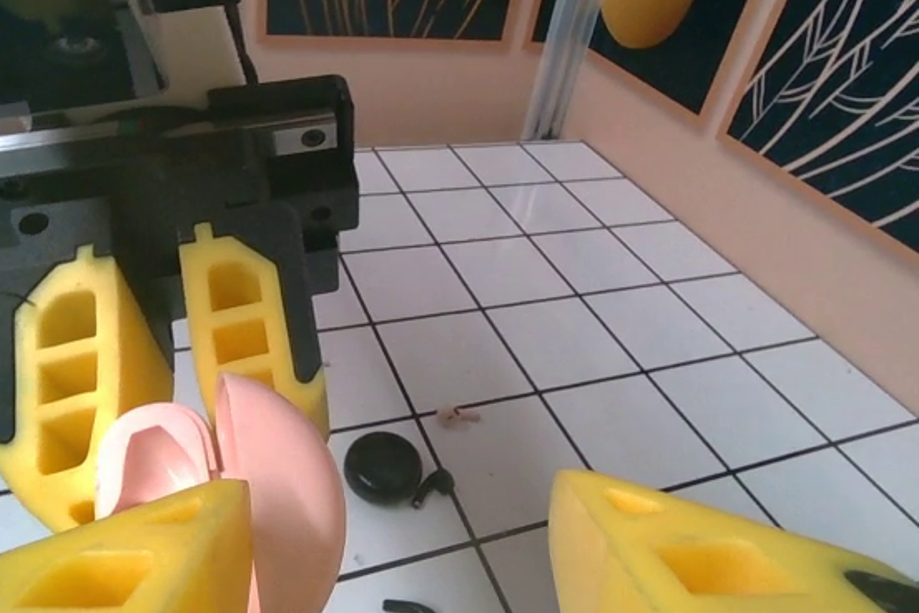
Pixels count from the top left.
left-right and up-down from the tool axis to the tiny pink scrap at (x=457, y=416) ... 4.7 cm to the right / 22.7 cm down.
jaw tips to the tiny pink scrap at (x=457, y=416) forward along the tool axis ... 29.9 cm.
